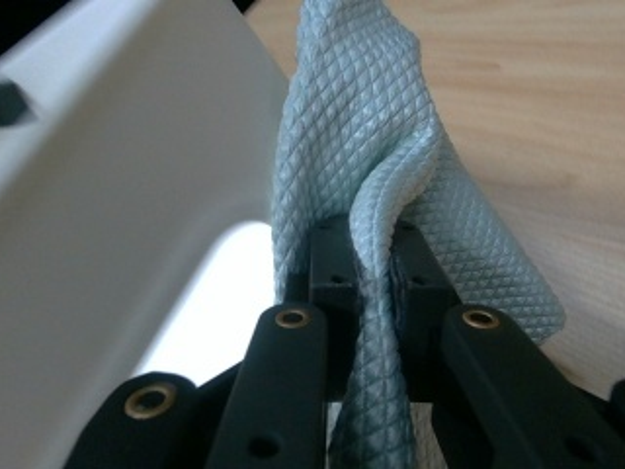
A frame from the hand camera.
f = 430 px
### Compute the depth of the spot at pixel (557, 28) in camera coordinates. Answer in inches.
Maybe 8.8 in.

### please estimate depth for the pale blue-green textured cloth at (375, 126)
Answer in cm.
About 10.9 cm.

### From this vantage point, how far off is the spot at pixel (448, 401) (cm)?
7.3 cm, roughly.

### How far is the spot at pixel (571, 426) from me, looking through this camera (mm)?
I'd estimate 49 mm.

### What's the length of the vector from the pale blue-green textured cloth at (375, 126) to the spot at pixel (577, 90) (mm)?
That's roughly 142 mm.

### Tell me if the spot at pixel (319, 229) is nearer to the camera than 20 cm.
yes

